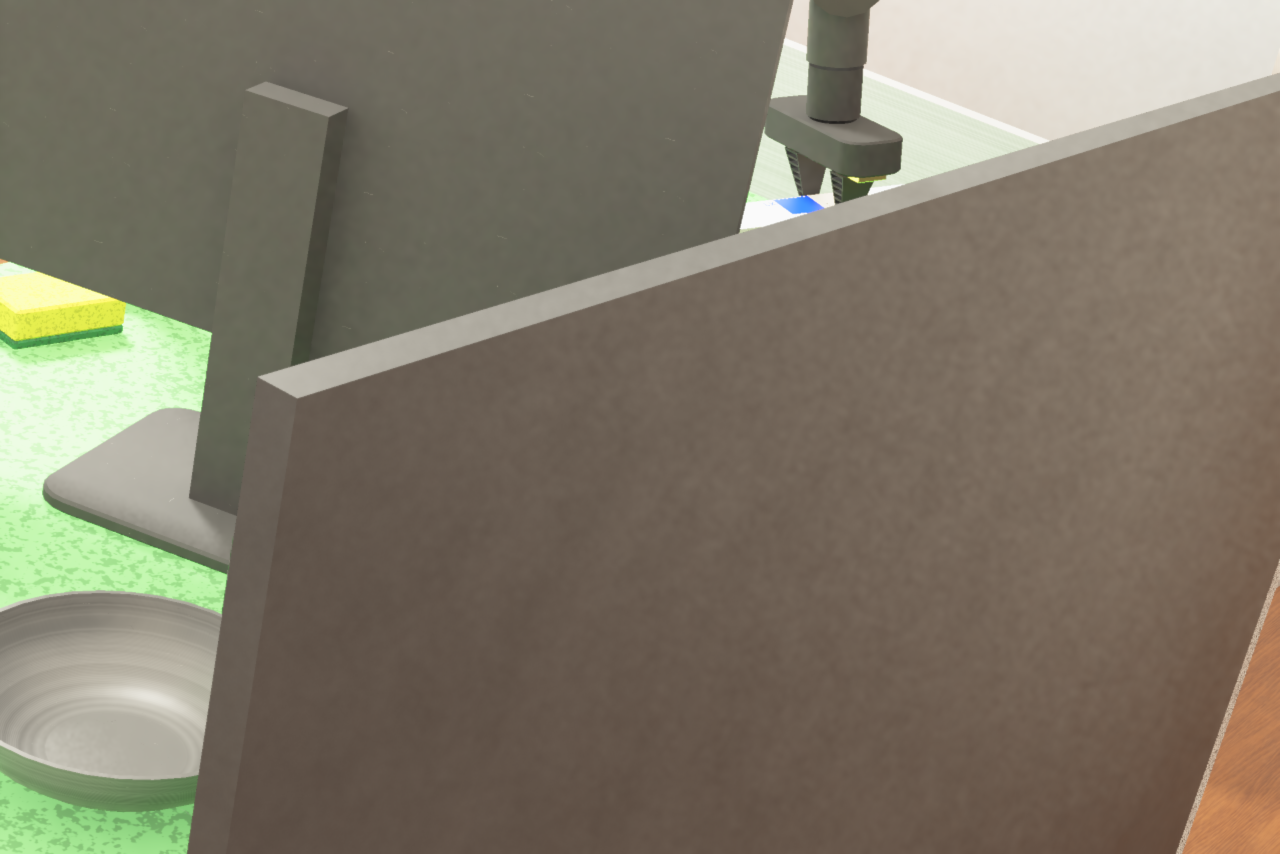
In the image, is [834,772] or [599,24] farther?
[834,772]

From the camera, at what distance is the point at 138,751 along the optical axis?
4.139ft

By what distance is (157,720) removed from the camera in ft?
4.235

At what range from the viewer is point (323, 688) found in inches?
37.36

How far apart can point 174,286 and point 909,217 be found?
512 mm

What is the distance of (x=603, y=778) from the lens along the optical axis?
118.3 cm

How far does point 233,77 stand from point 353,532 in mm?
582

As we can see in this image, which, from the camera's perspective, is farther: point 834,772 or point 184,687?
point 834,772

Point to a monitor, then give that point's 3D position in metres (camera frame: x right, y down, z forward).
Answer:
(350, 184), at (-0.172, -0.144, 1.427)

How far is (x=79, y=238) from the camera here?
1.507 m

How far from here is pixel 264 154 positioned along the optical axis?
55.52 inches

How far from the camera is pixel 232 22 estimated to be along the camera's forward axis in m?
1.419

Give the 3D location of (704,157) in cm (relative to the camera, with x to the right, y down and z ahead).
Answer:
(3.6, -15.0, 134.3)

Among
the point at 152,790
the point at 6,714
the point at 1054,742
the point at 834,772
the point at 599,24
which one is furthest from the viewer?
the point at 1054,742

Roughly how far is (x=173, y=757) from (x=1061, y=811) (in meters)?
0.827

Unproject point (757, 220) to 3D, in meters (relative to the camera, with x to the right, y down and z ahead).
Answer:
(0.087, -0.152, 1.777)

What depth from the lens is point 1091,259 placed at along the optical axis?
4.701 ft

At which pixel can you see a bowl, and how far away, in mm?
[106,697], 1299 mm

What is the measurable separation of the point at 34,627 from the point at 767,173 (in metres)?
1.155
